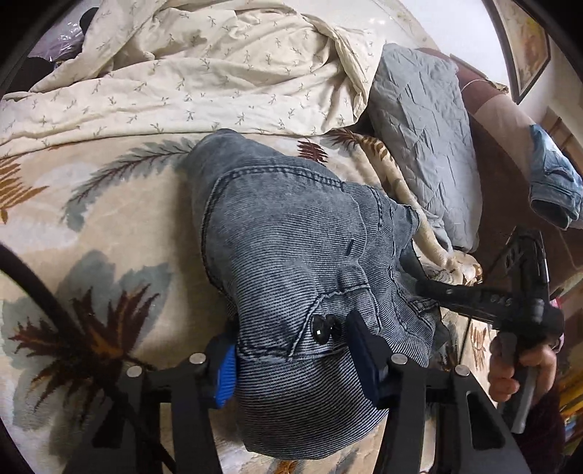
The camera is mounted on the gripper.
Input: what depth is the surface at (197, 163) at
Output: The depth is 0.148 meters.
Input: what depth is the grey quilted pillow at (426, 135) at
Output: The depth is 0.394 meters.
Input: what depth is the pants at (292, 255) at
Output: The depth is 0.112 meters.
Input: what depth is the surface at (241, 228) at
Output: The depth is 0.111 meters.
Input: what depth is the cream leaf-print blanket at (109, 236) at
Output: The depth is 0.123 meters.
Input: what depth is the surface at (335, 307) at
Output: The depth is 0.112 meters.
